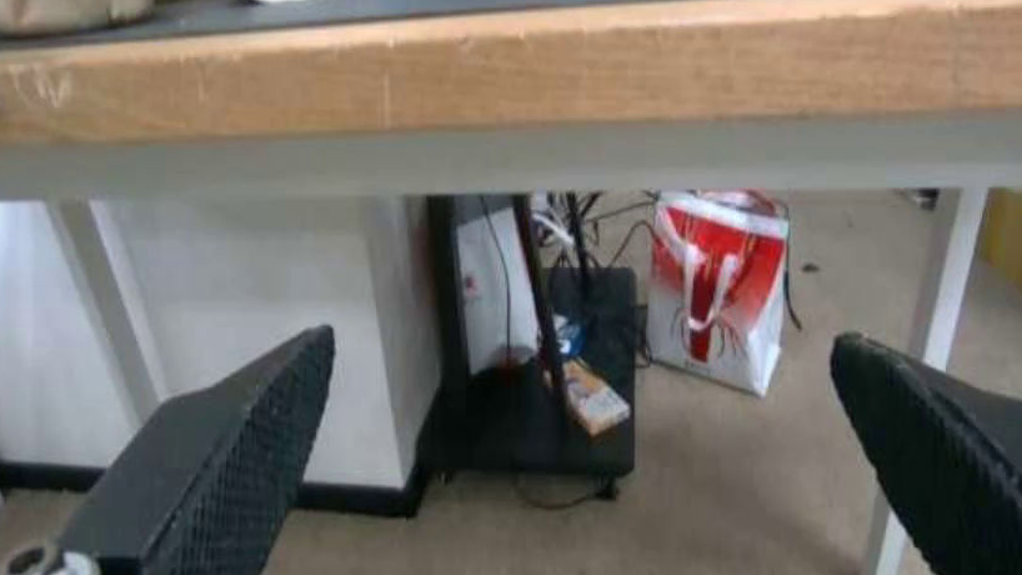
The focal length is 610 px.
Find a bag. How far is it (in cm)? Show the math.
Position in the image: (715, 313)
Edge pixels: (651, 286), (782, 295)
Apparent span = √((782 - 651)² + (295 - 286)²) = 131 px
Real span ≈ 28.1 cm
Distance from the camera = focal length × real span / apparent span = 610 × 28.1 / 131 = 130.8 cm
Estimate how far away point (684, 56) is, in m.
0.157
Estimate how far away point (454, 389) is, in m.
1.165
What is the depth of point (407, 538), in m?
1.100
